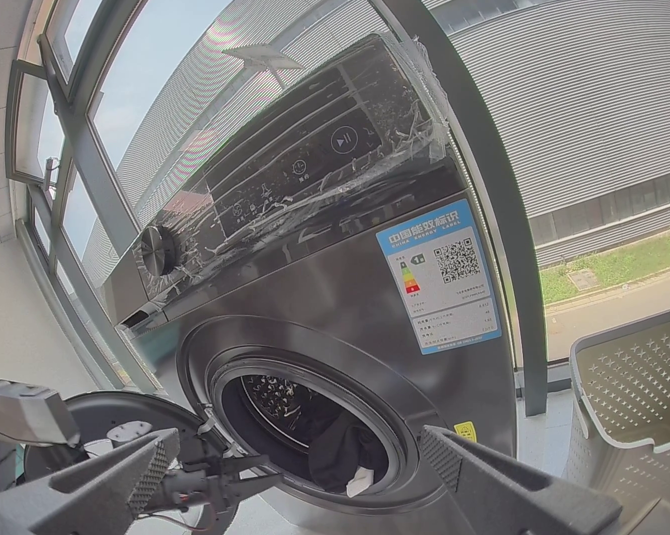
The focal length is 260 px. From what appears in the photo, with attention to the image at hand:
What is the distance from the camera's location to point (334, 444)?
0.35 m

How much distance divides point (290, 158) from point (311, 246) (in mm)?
67

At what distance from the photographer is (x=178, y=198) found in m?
0.24

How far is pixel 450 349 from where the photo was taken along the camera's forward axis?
0.20 meters

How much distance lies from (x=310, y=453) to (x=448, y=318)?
37.2 cm

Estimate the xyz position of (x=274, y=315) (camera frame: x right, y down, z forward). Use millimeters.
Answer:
(-59, 47, 248)

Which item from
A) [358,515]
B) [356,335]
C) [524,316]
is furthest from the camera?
[524,316]

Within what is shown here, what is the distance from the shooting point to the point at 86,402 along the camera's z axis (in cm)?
28.0

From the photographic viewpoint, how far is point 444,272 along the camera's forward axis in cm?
18.1

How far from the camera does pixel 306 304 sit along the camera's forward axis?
22.9cm

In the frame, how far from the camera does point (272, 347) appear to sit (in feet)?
0.89

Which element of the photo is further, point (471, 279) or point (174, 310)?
point (174, 310)

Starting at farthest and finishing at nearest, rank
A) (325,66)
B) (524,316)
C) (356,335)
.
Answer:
(524,316)
(356,335)
(325,66)

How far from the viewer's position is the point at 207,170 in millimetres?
216

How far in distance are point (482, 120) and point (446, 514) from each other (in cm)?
68.0

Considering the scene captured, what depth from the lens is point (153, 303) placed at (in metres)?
0.30

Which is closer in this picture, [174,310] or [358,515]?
[174,310]

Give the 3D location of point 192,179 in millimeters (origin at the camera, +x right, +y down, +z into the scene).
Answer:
(-134, -88, 225)

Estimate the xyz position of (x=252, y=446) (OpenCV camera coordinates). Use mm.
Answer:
(-149, 337, 405)

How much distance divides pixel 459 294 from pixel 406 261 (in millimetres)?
46

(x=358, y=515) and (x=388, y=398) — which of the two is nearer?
(x=388, y=398)

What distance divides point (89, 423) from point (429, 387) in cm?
52.4

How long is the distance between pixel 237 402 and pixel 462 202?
18.36 inches
